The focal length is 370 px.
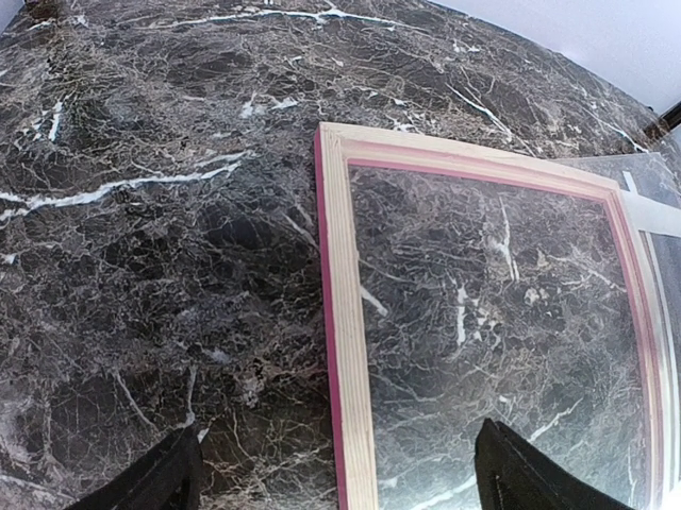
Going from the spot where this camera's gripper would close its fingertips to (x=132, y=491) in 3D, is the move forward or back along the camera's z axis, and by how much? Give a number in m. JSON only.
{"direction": "back", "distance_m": 0.035}

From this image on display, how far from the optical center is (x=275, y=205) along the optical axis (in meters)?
0.222

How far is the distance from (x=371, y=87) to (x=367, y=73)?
0.017m

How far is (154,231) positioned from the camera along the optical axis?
0.648 ft

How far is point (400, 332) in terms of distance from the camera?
213 millimetres

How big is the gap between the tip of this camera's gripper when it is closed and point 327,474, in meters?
0.105

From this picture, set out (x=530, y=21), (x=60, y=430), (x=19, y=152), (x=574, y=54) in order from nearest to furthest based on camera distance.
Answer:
(x=60, y=430)
(x=19, y=152)
(x=530, y=21)
(x=574, y=54)

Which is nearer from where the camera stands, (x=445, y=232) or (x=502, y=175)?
(x=445, y=232)

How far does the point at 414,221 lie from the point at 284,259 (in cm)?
9.3

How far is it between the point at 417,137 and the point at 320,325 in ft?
0.509

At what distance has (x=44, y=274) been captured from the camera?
171 mm

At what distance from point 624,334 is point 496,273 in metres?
0.172

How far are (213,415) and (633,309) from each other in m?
0.380

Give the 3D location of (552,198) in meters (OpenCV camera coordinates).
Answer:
(0.205, -0.054, 0.292)

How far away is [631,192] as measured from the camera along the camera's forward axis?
0.339m

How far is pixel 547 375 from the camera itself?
228mm

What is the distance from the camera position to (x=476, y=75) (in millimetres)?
327

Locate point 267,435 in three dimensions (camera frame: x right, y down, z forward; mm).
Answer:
(-34, 94, 175)

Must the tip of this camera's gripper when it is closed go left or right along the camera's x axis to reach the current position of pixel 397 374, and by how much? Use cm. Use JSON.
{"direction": "right", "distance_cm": 3.6}

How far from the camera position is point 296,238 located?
0.218 metres

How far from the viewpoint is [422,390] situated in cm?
20.4

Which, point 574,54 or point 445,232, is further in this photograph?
point 574,54

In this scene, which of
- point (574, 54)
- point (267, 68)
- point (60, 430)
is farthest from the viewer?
point (574, 54)

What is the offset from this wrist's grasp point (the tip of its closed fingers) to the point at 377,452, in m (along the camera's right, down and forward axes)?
(0.023, 0.056, 0.092)

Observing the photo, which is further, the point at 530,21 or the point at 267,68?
the point at 530,21

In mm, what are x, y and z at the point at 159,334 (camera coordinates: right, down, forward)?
(-93, 42, 179)

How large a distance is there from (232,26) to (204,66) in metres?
0.061
